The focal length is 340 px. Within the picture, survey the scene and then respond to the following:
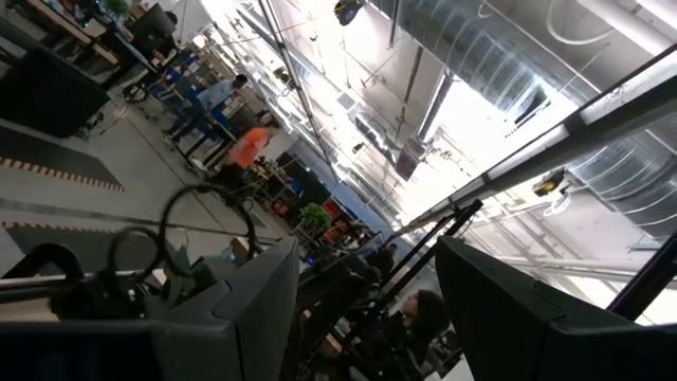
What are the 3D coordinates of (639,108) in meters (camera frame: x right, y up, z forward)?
(1.032, 0.293, 1.172)

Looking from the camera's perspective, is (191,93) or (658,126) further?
(191,93)

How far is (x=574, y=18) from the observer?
1.847m

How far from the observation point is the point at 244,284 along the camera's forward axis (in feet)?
0.235

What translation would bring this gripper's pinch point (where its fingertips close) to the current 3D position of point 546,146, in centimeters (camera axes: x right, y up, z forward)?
(104.3, 25.9, 163.3)

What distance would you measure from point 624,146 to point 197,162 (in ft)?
17.051

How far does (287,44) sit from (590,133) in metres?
4.559

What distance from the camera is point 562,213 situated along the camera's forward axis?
328.5 centimetres

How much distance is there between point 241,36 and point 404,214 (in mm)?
3664

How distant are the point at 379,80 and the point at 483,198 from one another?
7.133ft

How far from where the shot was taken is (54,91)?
272.0 centimetres

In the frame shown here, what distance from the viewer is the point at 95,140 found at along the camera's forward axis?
11.903ft

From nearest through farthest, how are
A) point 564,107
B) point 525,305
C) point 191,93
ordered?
point 525,305, point 564,107, point 191,93

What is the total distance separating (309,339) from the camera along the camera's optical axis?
0.619 m

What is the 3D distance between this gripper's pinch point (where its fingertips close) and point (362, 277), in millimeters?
478

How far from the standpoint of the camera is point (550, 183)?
2877 mm

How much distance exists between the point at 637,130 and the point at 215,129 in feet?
16.888

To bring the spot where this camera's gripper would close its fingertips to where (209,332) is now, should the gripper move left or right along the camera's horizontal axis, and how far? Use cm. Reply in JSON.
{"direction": "left", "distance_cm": 2.9}

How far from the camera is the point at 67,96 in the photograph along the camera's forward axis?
9.268 feet

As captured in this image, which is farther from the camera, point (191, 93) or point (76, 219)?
point (191, 93)

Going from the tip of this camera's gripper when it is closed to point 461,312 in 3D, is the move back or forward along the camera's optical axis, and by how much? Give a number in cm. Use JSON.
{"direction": "back", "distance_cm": 2.1}

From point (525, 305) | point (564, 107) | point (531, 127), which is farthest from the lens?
point (531, 127)

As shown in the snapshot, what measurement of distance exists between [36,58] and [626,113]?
3.742 m

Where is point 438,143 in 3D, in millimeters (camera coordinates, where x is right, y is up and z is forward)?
(1154, 590, 4046)

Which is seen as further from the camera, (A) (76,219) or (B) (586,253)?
(B) (586,253)

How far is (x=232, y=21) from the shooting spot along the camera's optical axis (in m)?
5.148

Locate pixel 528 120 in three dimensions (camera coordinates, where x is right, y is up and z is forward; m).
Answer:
(1.233, 0.481, 2.238)
